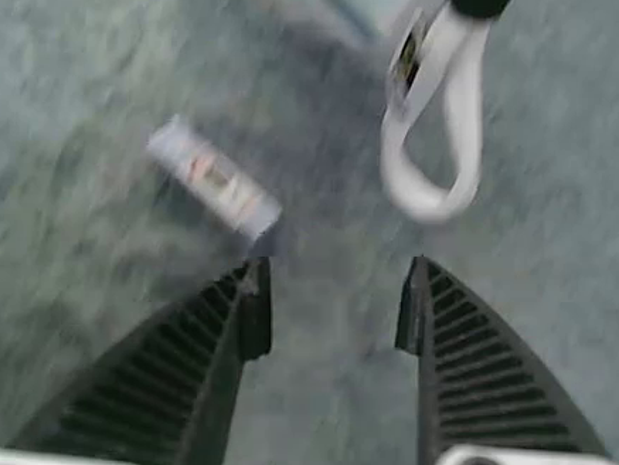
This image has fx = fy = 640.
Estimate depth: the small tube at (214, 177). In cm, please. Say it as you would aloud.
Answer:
twenty-six centimetres
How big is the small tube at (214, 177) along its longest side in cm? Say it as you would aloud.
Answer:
six centimetres
